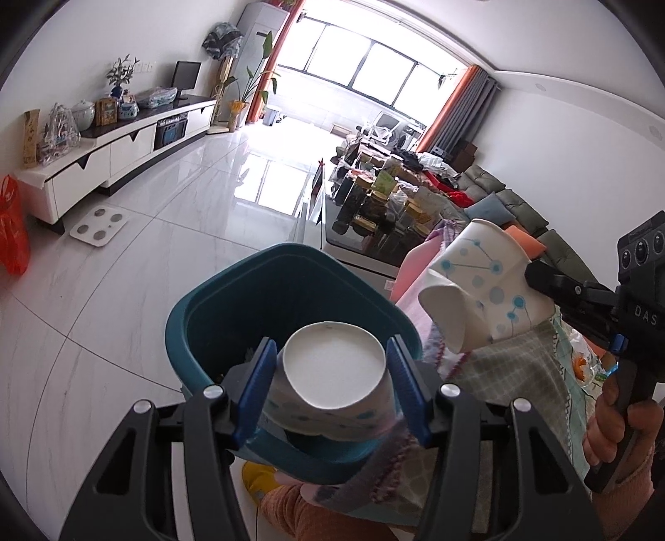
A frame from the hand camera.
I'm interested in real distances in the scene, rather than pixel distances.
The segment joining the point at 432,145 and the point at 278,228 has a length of 9.6 feet.
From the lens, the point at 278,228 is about 4.9 feet away.
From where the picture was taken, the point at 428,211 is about 3.7 feet away.
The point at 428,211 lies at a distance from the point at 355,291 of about 3.2 feet.
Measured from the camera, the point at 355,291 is 0.9 feet away.
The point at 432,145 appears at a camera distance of 10.4 feet.
